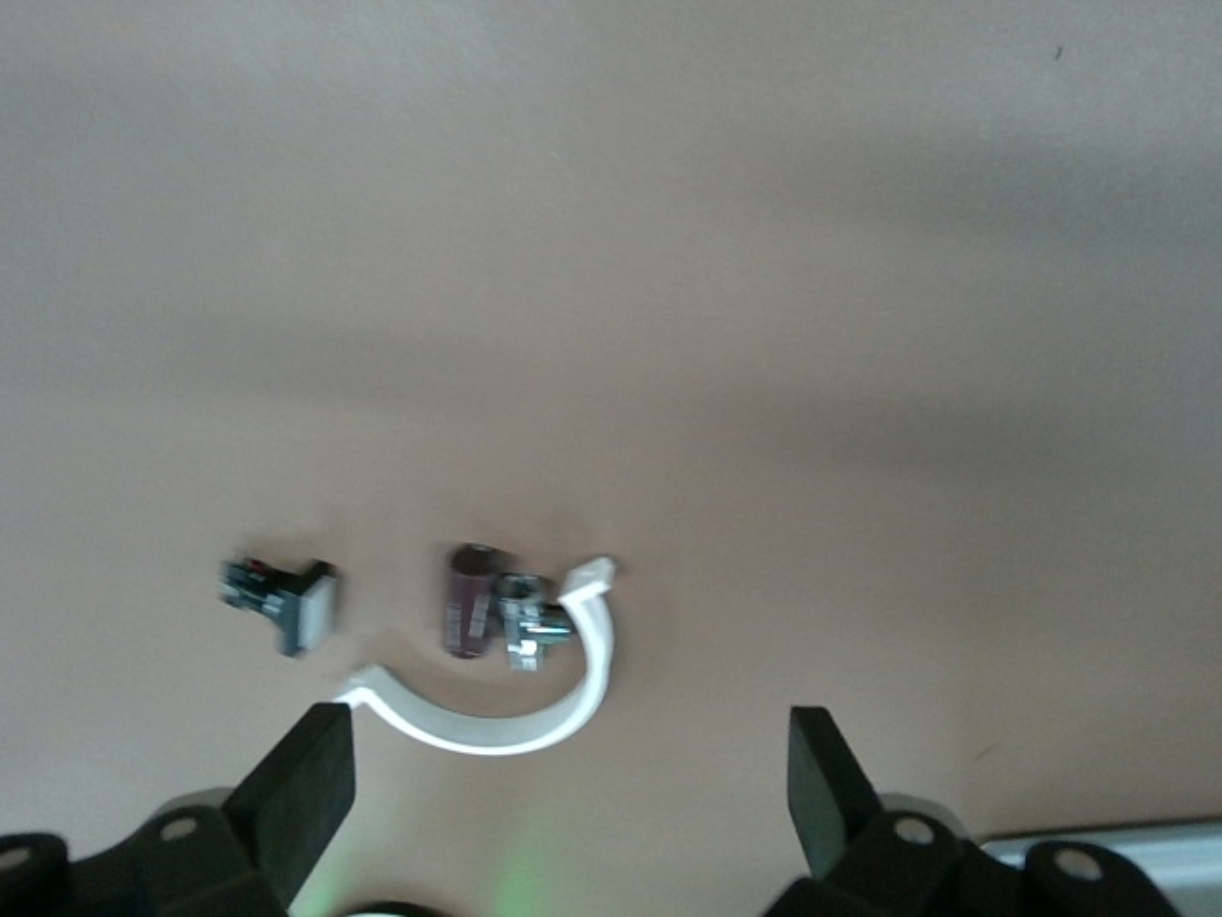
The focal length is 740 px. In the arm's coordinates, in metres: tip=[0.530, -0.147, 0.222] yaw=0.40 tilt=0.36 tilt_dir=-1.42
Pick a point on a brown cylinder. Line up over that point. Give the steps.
Brown cylinder: pixel (464, 598)
Going straight down, the gripper lands at: (635, 398)
Error right in the picture: about -0.093 m
Error up in the picture: about -0.109 m
Picture right, in the arm's axes = (cos(yaw), sin(yaw)) = (cos(0.40), sin(0.40)) = (0.921, 0.389)
Picture up, in the arm's axes = (-sin(yaw), cos(yaw)) = (-0.389, 0.921)
Move = error right * picture right + error up * picture up = -0.093 * (0.921, 0.389) + (-0.109) * (-0.389, 0.921) = (-0.043, -0.137) m
Goal = tip + move = (0.530, -0.147) + (-0.043, -0.137) = (0.487, -0.284) m
Distance to move = sqrt((-0.043)^2 + (-0.137)^2) = 0.144 m
Lined up to begin with (within 0.02 m)? 0.144 >= 0.02, so no
